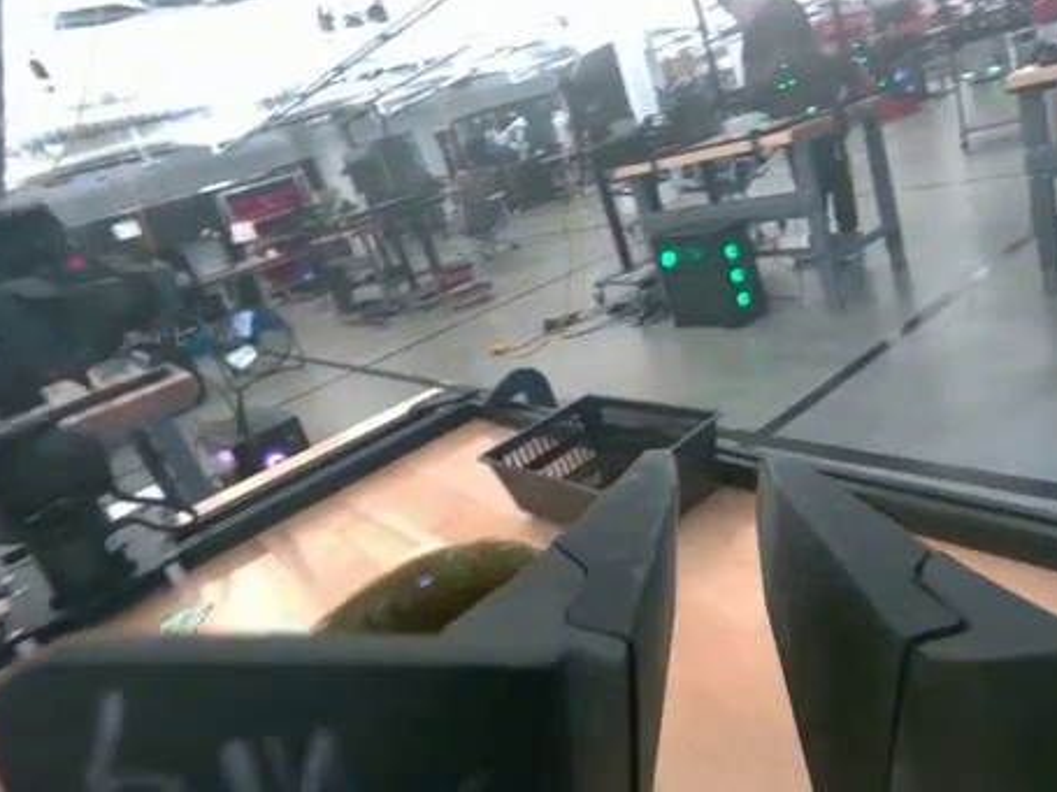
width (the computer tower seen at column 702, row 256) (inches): 19
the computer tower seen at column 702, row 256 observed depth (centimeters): 383
